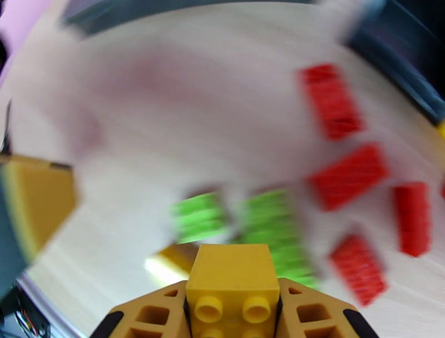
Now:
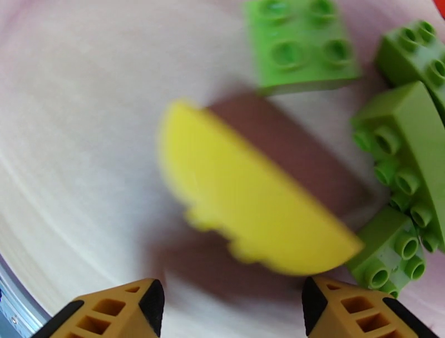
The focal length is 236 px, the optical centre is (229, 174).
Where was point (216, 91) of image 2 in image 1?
[169, 237]
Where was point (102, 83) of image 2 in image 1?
[119, 229]
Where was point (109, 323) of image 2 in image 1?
on the gripper
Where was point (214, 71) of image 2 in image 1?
[167, 228]
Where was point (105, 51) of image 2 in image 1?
[117, 212]
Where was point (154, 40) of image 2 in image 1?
[139, 210]
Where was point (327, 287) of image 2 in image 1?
on the gripper
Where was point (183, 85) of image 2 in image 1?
[155, 234]
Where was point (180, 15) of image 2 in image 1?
[147, 197]
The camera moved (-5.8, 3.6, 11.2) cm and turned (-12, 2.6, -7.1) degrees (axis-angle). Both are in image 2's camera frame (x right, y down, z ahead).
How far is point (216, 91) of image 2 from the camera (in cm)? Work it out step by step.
Same point in image 1: (169, 237)
Lens distortion: too large to triangulate
Depth by eye: about 8.2 cm
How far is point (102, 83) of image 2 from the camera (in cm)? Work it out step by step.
Same point in image 1: (119, 229)
Lens distortion: too large to triangulate
Depth by eye: about 8.5 cm
